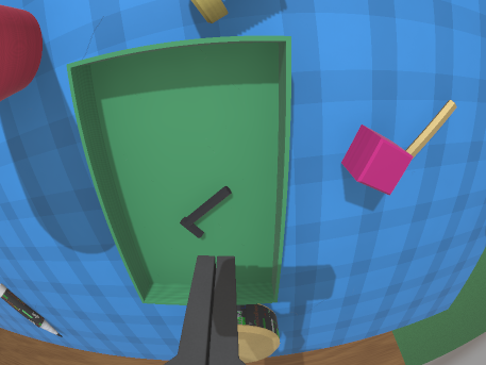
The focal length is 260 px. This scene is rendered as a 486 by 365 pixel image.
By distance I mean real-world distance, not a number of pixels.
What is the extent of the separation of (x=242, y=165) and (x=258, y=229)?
0.166ft

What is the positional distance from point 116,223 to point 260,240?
4.02 inches

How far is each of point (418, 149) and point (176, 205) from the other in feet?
0.556

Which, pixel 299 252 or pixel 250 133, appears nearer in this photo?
pixel 250 133

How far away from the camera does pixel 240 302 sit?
0.189 m

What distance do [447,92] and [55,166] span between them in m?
0.284

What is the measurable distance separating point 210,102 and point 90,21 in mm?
89

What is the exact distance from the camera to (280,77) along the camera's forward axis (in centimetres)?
12.6

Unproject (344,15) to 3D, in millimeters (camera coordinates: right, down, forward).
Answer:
(57, -93, 116)

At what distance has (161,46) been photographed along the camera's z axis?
0.102m

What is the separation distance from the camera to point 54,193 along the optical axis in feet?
0.535

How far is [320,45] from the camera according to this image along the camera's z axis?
4.91 inches

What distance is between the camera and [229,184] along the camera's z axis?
6.34 inches

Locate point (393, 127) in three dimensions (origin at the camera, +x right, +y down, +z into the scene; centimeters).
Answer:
(9.9, -3.7, 14.8)

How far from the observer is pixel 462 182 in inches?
6.72

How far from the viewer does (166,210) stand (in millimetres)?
169

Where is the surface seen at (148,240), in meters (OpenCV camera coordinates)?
(-0.071, 0.043, 0.181)

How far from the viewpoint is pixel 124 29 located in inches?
4.54

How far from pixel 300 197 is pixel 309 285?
0.321 feet
